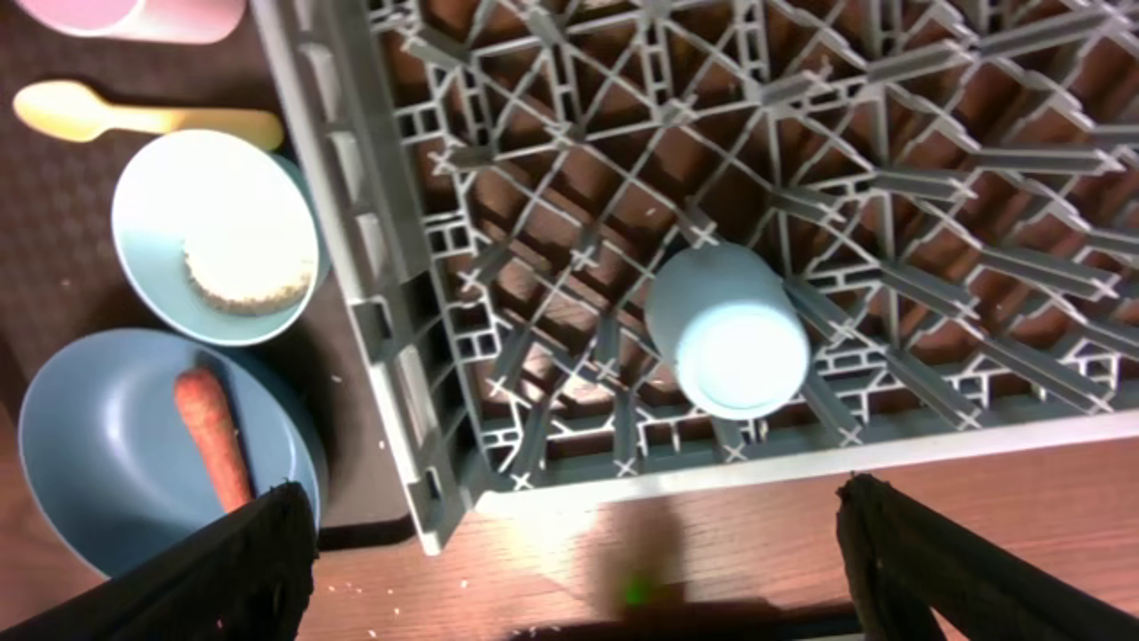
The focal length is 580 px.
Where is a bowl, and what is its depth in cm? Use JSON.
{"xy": [203, 180], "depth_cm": 33.7}
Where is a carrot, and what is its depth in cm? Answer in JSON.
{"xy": [200, 394], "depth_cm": 37.2}
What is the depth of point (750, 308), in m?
0.239
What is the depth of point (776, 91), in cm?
29.1
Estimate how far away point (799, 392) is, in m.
0.324
